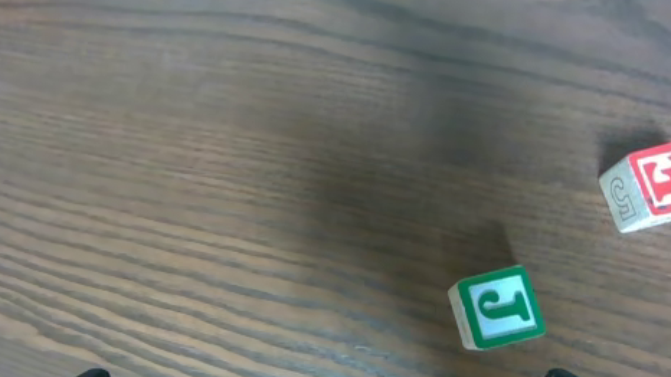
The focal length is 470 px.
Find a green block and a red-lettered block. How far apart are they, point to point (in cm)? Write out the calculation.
Green block: pixel (493, 297), depth ≈ 19.7 cm
Red-lettered block: pixel (658, 186), depth ≈ 19.8 cm
Gap in the image plane ≈ 8.6 cm
Depth gap = 19.8 - 19.7 = 0.1 cm
Straight-line distance = sqrt(gap in the image plane^2 + depth gap^2) = sqrt(8.6^2 + 0.1^2) = 8.6 cm
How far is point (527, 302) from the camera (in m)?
0.194
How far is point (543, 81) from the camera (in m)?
0.246
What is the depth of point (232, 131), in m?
0.263
